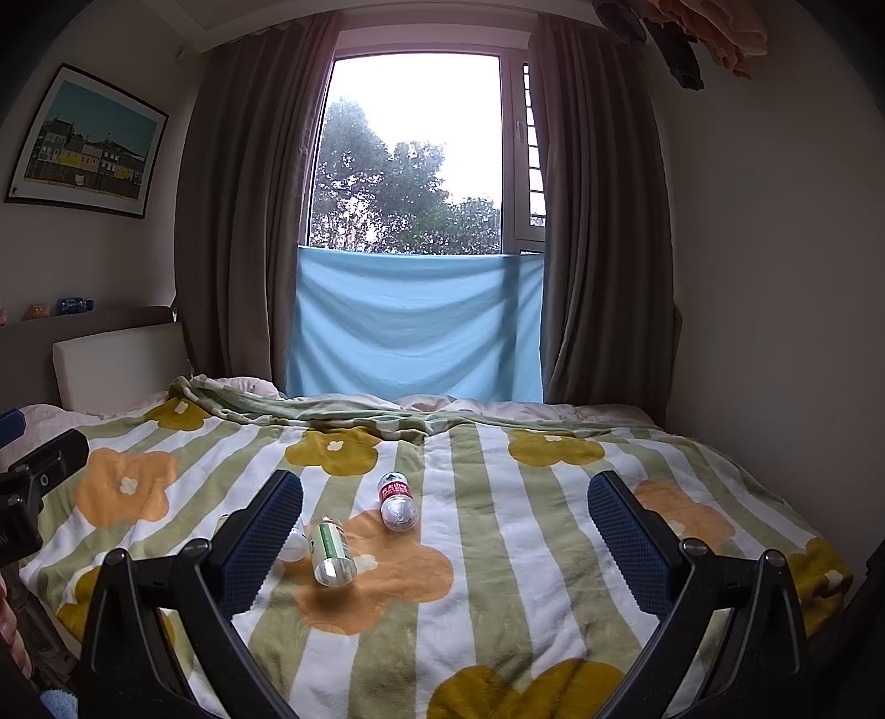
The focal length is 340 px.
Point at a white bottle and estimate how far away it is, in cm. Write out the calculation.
Pixel: (397, 505)
Opposite edges: (380, 507), (412, 496)
Span in the image = √((412 - 380)² + (507 - 496)²) = 34 px
Actual span ≈ 6.0 cm
Depth = focal length · actual span / span in the image = 340 · 6.0 / 34 = 60.0 cm
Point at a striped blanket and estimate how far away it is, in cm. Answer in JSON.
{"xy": [502, 608], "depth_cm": 37.4}
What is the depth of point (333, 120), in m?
1.17
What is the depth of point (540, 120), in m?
1.06
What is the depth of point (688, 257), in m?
1.00
